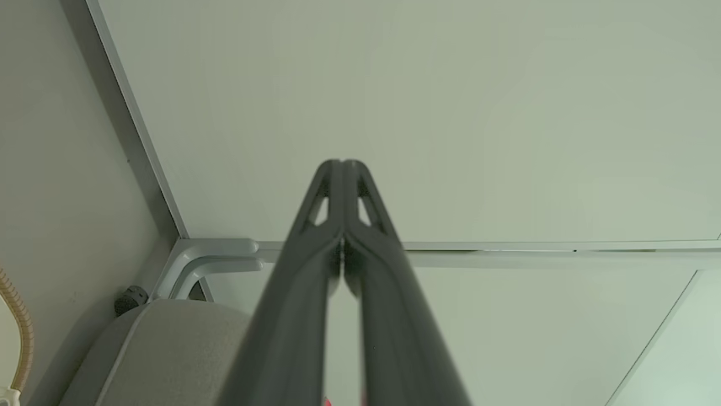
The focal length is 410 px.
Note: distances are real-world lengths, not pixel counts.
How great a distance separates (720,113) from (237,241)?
33.16 inches

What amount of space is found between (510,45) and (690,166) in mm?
378

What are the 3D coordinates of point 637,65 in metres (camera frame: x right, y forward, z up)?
(0.382, 0.569, 0.190)

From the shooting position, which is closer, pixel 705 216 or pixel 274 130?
pixel 274 130

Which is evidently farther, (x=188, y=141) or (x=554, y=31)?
(x=188, y=141)

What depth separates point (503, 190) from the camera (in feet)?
2.411

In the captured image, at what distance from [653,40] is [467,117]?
259 millimetres

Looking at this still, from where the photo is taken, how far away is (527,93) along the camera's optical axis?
1.993 ft

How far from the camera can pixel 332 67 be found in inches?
22.89

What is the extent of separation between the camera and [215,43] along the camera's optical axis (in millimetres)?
557

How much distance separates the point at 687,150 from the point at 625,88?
170 millimetres

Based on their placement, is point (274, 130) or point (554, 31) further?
point (274, 130)

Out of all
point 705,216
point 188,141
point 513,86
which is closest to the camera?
point 513,86

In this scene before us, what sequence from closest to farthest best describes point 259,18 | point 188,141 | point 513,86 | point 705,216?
point 259,18
point 513,86
point 188,141
point 705,216

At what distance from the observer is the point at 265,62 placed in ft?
1.890

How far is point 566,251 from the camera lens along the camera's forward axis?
32.74 inches

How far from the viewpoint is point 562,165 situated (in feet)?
2.270

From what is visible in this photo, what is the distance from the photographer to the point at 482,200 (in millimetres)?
750

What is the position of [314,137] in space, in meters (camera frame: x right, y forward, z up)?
(-0.075, 0.665, 0.107)

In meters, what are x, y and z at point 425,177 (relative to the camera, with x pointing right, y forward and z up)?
(0.111, 0.717, 0.046)

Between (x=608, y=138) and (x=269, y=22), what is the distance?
1.773 feet

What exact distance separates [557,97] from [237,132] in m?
0.494

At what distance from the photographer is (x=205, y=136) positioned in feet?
2.194
